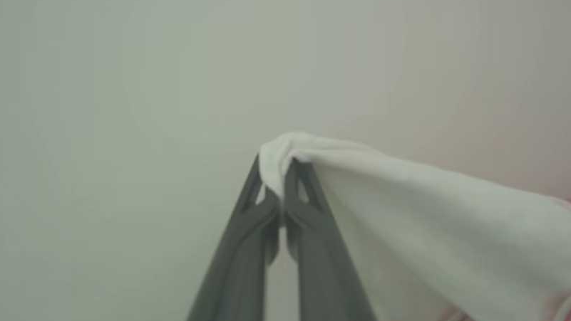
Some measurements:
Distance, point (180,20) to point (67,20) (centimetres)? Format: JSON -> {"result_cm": 7.5}
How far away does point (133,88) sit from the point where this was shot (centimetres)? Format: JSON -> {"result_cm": 26.6}
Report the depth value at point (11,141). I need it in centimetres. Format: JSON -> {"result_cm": 25.4}
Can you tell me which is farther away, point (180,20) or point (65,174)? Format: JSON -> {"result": "point (65,174)"}
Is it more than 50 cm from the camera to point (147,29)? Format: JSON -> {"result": false}
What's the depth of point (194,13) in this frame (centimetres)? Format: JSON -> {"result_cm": 23.2}
